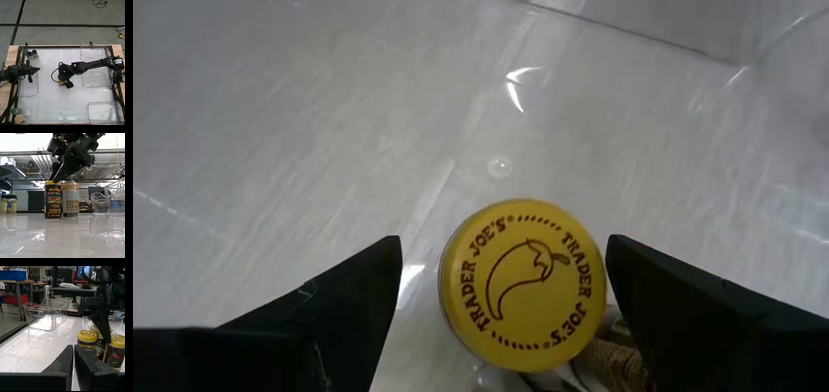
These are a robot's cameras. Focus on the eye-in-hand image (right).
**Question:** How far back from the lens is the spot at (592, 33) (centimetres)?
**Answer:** Roughly 26.4 cm.

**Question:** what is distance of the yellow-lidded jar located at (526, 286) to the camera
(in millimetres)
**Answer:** Roughly 100 mm from the viewpoint.

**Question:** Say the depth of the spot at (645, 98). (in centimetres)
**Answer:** Roughly 25.0 cm from the viewpoint.

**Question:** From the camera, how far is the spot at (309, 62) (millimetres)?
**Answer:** It's roughly 243 mm from the lens.

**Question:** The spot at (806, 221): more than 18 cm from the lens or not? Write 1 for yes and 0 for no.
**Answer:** 1

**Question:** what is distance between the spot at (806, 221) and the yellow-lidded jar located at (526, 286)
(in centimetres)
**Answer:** Around 23.9 cm.

